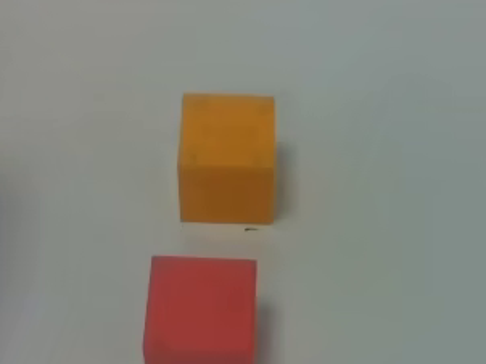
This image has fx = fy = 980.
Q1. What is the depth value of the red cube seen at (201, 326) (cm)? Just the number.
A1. 36

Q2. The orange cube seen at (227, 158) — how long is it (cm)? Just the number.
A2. 6

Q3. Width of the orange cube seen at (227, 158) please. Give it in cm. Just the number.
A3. 4

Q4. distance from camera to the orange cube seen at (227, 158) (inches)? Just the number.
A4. 16

